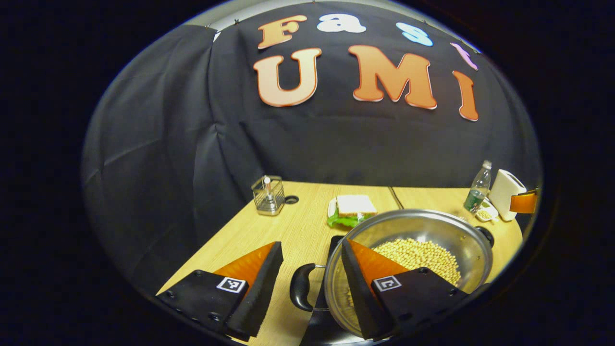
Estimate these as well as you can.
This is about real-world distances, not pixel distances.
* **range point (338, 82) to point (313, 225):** 23.3in
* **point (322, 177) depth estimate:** 28.5in
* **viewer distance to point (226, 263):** 10.7in
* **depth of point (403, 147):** 21.5in
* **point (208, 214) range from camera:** 24.5in
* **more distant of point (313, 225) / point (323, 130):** point (323, 130)
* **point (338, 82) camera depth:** 19.7in
